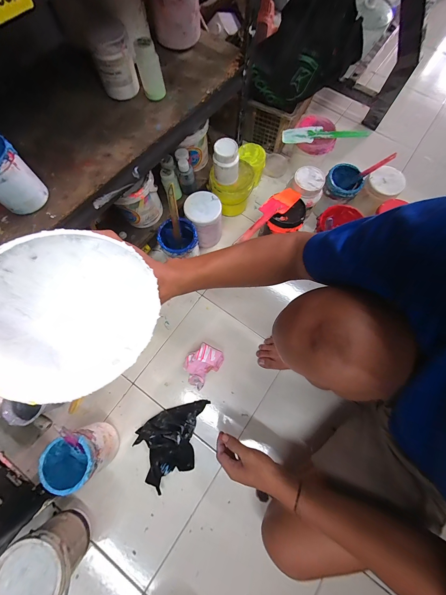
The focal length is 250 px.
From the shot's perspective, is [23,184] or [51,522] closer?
[23,184]

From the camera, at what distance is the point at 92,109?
0.508 meters

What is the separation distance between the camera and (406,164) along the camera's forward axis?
0.968 m

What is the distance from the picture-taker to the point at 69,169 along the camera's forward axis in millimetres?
463

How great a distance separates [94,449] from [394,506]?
55.3 cm

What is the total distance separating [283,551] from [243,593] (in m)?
0.196

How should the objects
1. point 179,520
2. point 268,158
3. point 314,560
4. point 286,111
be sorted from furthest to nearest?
1. point 268,158
2. point 286,111
3. point 179,520
4. point 314,560

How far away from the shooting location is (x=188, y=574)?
0.556m

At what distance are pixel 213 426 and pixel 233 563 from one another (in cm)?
27.3

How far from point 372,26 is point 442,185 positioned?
0.622 m

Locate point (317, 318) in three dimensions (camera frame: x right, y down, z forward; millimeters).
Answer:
(103, 22, 267)

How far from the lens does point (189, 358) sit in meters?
0.635

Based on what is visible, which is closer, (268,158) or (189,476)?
(189,476)

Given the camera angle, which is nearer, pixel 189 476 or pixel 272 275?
pixel 272 275

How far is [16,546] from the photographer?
460mm

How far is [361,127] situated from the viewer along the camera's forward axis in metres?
0.939

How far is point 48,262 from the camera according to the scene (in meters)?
0.223

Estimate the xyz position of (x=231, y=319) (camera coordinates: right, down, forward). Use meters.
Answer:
(0.026, 0.063, 0.709)

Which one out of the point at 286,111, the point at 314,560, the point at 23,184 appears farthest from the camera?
the point at 286,111

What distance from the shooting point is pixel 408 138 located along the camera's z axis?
0.958 metres

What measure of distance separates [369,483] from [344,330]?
0.367 m

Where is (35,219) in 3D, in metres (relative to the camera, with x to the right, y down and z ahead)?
(-0.322, -0.134, 0.423)

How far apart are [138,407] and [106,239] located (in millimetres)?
574
